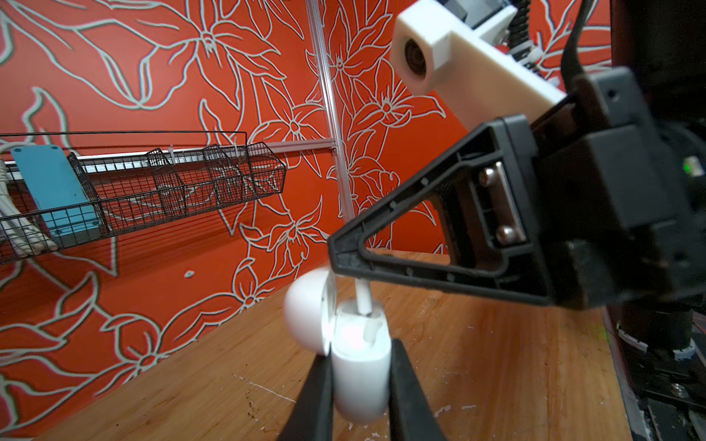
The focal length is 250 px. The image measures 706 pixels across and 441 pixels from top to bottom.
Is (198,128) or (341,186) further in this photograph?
(341,186)

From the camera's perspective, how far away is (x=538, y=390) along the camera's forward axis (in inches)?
12.37

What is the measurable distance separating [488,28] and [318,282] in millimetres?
130

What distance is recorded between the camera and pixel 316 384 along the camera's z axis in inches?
2.71

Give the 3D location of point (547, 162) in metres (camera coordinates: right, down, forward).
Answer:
(0.065, -0.016, 0.085)

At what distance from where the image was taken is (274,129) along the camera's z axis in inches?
30.59

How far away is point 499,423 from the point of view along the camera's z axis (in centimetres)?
28.7

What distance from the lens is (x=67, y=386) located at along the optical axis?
44.3cm

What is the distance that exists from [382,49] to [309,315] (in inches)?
34.87

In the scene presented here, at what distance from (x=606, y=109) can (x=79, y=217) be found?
0.551m

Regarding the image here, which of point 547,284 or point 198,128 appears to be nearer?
point 547,284

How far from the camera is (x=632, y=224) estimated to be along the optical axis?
0.215 ft

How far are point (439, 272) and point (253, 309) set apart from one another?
2.202 feet

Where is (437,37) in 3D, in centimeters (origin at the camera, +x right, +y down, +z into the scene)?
(3.6, -7.5, 11.4)

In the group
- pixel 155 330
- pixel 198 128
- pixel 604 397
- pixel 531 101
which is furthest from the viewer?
pixel 198 128

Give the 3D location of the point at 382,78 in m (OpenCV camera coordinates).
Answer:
(0.077, -0.412, 0.816)

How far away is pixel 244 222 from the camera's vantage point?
0.702 meters

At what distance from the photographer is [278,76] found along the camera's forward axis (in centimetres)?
79.1

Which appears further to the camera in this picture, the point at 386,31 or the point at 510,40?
the point at 386,31

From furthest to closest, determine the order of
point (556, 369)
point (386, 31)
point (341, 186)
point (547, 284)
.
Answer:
point (341, 186)
point (386, 31)
point (556, 369)
point (547, 284)

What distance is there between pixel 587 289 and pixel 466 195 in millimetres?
47

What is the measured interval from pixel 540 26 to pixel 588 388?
0.665 m

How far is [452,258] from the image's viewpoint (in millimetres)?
130
